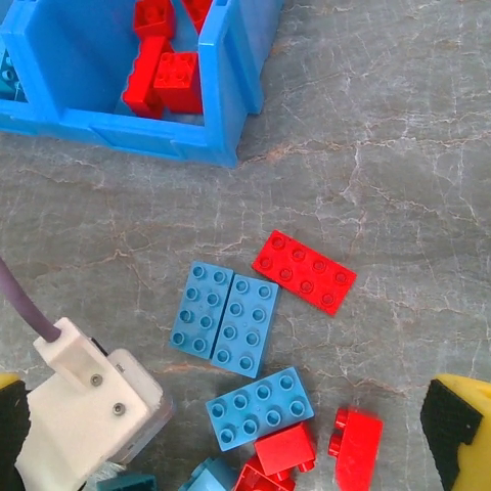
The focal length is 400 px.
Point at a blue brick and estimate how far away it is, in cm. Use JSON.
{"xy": [274, 403], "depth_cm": 25.1}
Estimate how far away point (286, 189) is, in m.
0.307
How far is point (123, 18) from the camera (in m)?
0.353
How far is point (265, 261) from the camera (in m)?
0.276
